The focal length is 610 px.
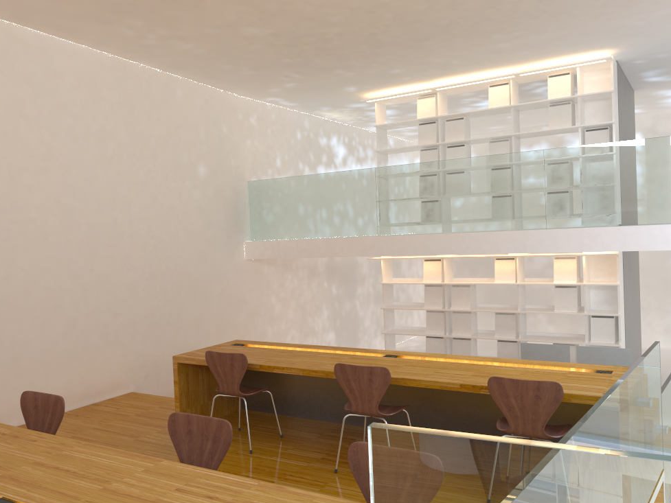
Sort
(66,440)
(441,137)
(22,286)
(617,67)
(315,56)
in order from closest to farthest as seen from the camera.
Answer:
(66,440)
(22,286)
(315,56)
(617,67)
(441,137)

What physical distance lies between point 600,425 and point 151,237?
16.5 feet

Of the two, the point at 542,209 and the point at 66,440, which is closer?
the point at 66,440

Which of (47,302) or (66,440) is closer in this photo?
(66,440)

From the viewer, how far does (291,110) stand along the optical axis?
28.3 ft

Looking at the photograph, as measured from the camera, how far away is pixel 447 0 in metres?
5.03

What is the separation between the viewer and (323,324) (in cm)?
923

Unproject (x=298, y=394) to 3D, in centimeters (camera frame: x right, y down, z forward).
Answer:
(-31, 118, 501)

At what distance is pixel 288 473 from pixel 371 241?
11.0 feet

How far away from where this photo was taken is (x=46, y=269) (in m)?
5.36

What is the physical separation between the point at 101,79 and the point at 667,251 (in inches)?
348

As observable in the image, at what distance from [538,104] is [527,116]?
3113 millimetres

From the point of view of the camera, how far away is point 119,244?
6040mm

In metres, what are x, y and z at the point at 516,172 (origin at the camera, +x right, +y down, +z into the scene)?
(1.78, -0.77, 5.99)

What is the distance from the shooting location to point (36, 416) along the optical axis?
3.32m

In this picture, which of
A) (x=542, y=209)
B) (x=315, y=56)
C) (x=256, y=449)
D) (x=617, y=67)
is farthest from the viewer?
(x=617, y=67)

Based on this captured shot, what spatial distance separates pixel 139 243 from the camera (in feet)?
20.5

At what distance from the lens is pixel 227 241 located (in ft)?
24.3

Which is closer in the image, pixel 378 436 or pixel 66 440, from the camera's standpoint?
pixel 378 436

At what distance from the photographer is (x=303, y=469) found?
12.7 feet

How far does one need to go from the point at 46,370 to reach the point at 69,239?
46.8 inches

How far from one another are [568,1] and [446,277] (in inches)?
141

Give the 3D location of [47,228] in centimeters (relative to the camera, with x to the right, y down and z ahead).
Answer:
(-255, -21, 538)
